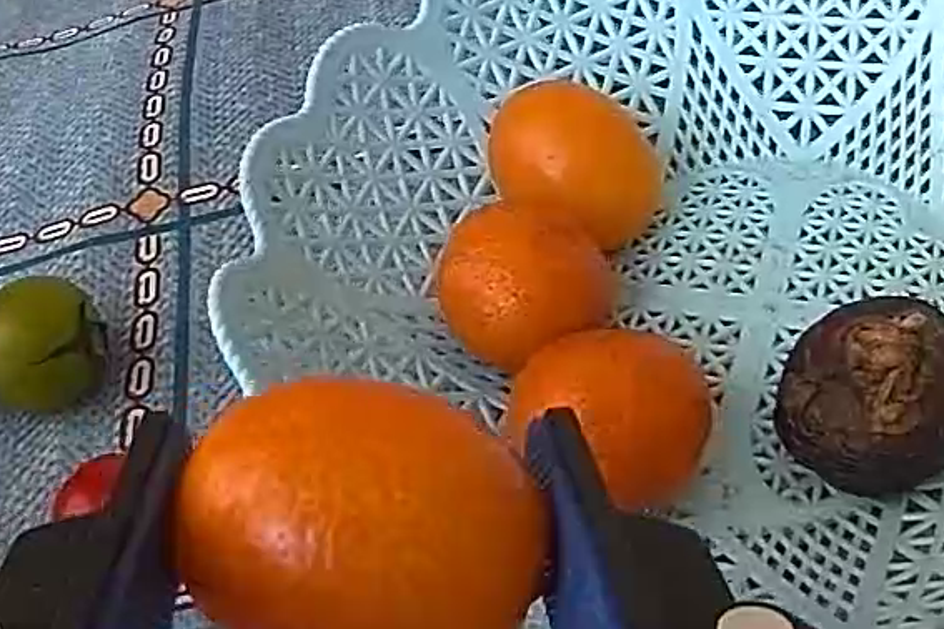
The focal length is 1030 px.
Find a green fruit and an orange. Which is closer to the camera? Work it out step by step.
Green fruit: at (39, 336), depth ≈ 24.0 cm
Orange: at (363, 538), depth ≈ 9.6 cm
Compare the depths: 9.6 < 24.0
Answer: orange
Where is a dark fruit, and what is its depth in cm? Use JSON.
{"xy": [881, 381], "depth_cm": 16.7}
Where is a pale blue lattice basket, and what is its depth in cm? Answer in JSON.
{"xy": [881, 95], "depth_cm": 24.1}
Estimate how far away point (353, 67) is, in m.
0.25
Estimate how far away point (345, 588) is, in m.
0.09
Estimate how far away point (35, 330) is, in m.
0.24
